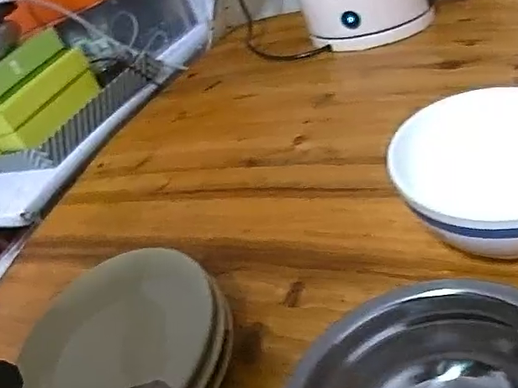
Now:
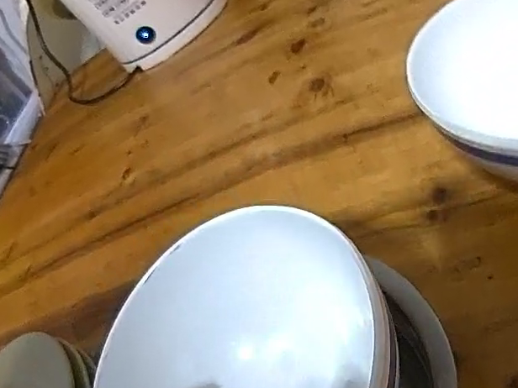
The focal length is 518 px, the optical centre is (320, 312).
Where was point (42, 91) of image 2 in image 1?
[216, 27]
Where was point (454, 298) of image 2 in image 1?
out of view
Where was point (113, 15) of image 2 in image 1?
out of view
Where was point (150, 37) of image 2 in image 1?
[353, 23]
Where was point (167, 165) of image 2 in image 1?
[347, 149]
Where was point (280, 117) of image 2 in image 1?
hidden
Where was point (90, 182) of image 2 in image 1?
[254, 132]
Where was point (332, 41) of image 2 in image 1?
out of view
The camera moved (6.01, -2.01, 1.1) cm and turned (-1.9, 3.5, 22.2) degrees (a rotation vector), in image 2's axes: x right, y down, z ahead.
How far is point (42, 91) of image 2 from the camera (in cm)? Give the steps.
Match in image 1: (216, 27)
Lens distortion: too large to triangulate
Depth by eye: about 60.7 cm
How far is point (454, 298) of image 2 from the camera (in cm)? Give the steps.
Match in image 1: out of view, so can't triangulate
Depth by eye: about 20.2 cm
